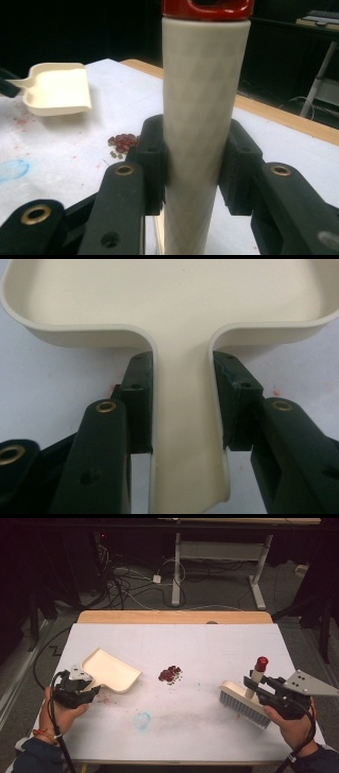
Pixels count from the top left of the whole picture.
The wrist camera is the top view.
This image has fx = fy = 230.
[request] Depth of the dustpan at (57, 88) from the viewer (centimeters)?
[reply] 44.4
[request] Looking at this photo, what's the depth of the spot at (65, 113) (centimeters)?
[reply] 38.3
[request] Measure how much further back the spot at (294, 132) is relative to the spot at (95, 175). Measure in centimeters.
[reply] 10.3
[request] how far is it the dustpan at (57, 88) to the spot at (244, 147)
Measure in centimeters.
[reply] 44.5
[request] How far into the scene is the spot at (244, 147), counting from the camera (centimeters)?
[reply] 7.9
